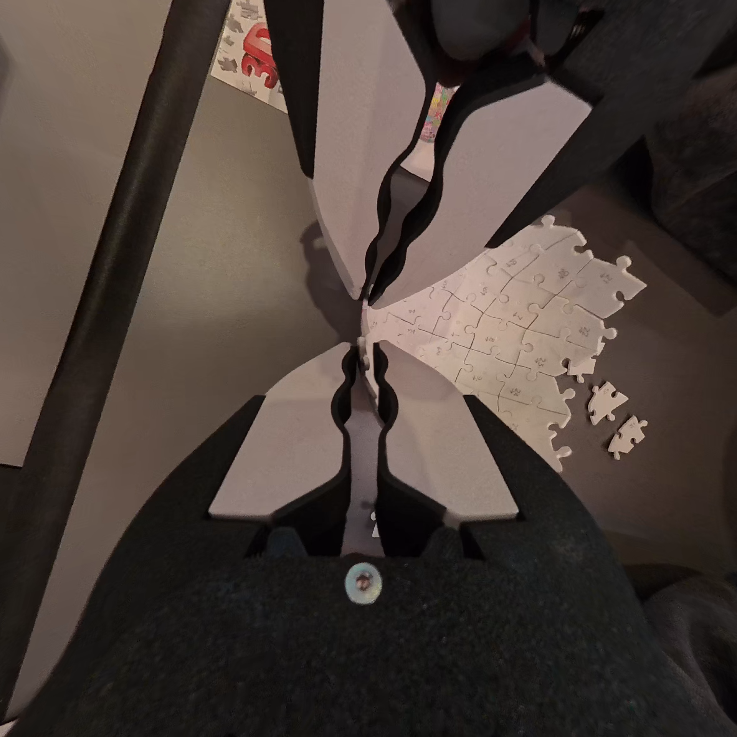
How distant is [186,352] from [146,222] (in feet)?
0.228

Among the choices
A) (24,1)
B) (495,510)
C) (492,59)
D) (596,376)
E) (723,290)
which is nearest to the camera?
(495,510)

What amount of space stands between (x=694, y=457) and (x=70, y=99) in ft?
1.701

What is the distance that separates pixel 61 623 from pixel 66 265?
0.182 meters

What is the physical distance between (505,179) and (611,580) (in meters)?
0.093

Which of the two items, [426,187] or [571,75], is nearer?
[571,75]

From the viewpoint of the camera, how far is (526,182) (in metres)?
0.084

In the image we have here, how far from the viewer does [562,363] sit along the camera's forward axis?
179mm

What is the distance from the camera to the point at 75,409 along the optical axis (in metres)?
0.157

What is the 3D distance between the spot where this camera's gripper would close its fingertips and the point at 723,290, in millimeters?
370

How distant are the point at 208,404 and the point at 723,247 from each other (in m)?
0.405

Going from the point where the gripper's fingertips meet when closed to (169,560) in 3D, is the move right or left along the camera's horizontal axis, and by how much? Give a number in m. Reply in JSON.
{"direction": "left", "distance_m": 0.034}

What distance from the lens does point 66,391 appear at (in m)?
0.155

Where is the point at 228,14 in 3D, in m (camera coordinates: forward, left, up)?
(0.166, 0.076, 0.191)

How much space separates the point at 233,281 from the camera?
0.174 m

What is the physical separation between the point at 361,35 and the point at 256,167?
129 millimetres

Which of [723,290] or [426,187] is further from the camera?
[723,290]

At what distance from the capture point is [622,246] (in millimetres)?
253

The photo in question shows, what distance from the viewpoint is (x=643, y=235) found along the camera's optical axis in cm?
25.8

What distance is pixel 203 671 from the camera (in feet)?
0.133

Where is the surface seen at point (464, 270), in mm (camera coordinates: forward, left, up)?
(179, -56, 57)

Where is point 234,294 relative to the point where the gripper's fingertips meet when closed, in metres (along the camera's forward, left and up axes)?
(0.032, 0.074, 0.032)

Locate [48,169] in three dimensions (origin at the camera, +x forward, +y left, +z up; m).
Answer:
(0.149, 0.154, 0.096)

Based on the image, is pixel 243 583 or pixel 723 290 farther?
pixel 723 290

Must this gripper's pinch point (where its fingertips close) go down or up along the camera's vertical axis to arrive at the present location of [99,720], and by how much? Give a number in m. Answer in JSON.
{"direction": "down", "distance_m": 0.052}

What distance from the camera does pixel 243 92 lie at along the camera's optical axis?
17.1 cm

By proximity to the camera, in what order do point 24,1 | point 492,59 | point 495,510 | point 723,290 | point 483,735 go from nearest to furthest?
point 483,735 → point 495,510 → point 492,59 → point 24,1 → point 723,290
